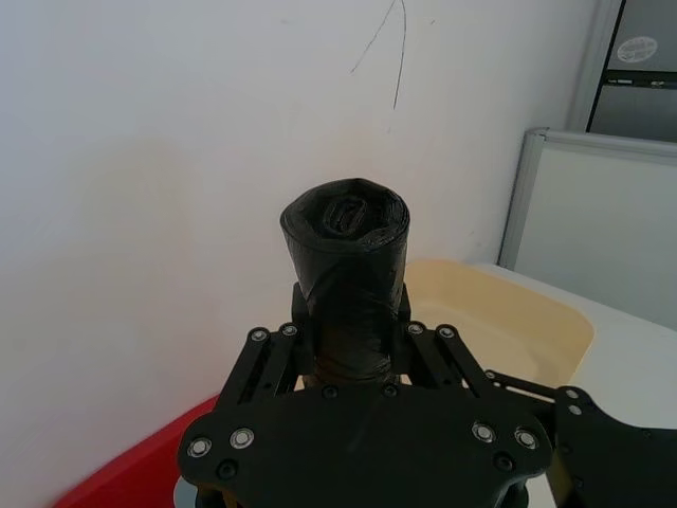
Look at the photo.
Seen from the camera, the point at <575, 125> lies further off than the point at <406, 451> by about 84.3 cm.
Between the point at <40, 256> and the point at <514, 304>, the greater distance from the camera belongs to the point at <514, 304>.
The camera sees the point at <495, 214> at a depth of 79.3 cm.
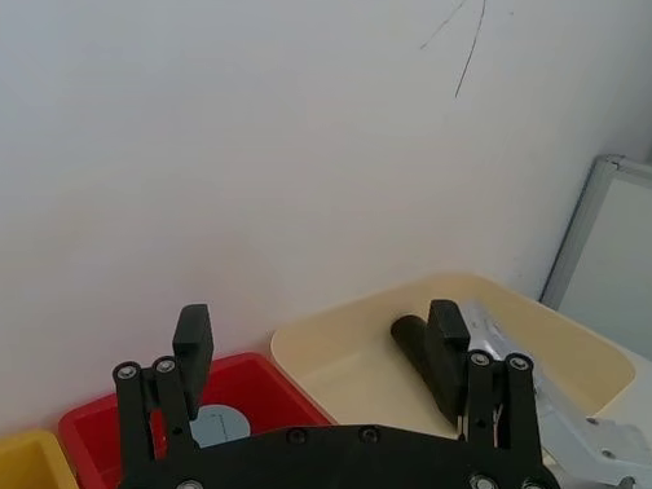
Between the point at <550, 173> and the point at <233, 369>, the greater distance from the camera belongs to the point at <550, 173>.
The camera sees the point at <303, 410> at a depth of 40.9 cm.
